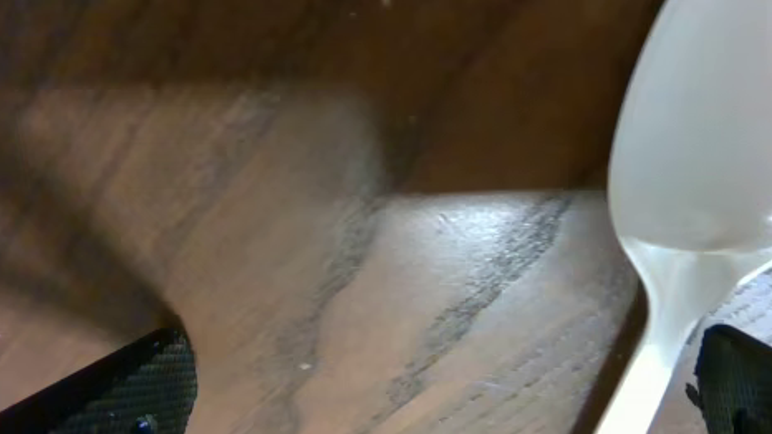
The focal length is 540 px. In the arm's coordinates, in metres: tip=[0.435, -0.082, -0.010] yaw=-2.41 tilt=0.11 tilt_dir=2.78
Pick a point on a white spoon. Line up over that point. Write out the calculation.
White spoon: pixel (771, 77)
Going straight down, the gripper lands at: (432, 357)
Offset right in the image ≈ 0.042 m
Offset up in the image ≈ 0.055 m
Image right, in the arm's axes = (cos(yaw), sin(yaw)) = (cos(-2.41), sin(-2.41)) = (-0.744, -0.668)
Image up, in the arm's axes = (-sin(yaw), cos(yaw)) = (0.668, -0.744)
Move = offset right × image right + offset up × image up = 0.042 × (-0.744, -0.668) + 0.055 × (0.668, -0.744) = (0.005, -0.069) m
New position = tip + move = (0.435, -0.082) + (0.005, -0.069) = (0.440, -0.151) m
Length of the move = √(0.005² + (-0.069)²) = 0.069 m
Lined up before moving (within 0.02 m)? 0.069 ≥ 0.02, so no
